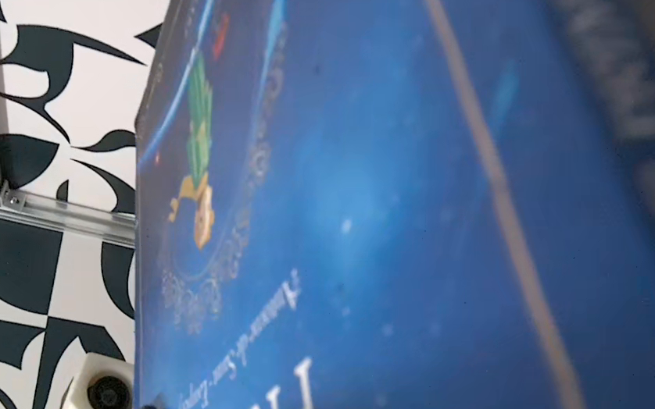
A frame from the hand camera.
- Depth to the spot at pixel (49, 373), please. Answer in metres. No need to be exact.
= 0.66
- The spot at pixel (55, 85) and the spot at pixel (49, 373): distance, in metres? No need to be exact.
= 0.37
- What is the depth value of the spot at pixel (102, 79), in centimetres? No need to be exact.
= 56
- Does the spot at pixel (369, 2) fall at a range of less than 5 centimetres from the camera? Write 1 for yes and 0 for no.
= 0
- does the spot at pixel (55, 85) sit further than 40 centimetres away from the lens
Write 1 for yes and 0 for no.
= 1
